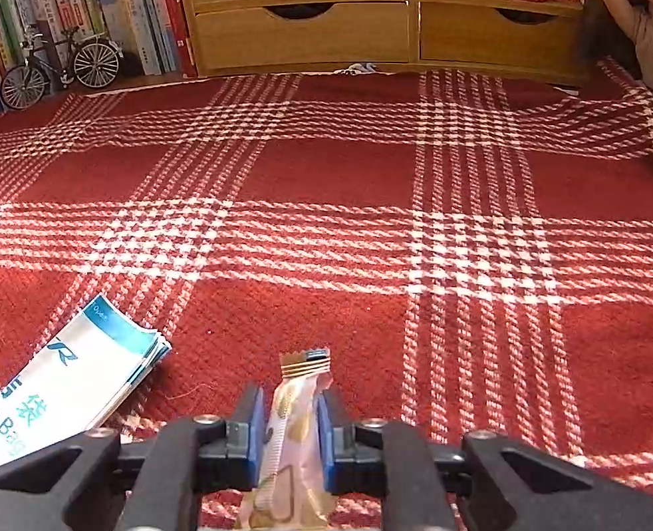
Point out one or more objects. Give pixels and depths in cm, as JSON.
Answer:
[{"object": "red plaid blanket", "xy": [362, 227], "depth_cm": 30.0}, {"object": "snack wrapper", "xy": [292, 440], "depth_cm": 12.3}]

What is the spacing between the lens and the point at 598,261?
262 mm

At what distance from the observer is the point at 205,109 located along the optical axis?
0.45m

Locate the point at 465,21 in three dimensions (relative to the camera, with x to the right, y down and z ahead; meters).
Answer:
(0.149, -0.255, 0.461)

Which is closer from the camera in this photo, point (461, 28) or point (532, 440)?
point (532, 440)

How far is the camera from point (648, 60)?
1.178ft

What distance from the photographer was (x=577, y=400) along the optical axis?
200 mm

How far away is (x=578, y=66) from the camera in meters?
0.44

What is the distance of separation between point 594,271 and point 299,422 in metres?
0.21

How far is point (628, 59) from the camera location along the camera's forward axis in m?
0.38

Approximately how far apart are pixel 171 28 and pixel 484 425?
56.1 centimetres

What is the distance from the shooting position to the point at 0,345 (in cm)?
24.6

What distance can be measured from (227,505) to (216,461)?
0.10 metres

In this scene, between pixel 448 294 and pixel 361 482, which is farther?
pixel 448 294

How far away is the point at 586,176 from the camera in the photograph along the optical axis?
12.83 inches

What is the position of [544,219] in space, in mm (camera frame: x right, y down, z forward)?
(140, -30, 294)

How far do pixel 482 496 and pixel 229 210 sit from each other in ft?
0.89

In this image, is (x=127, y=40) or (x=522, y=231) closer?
(x=522, y=231)
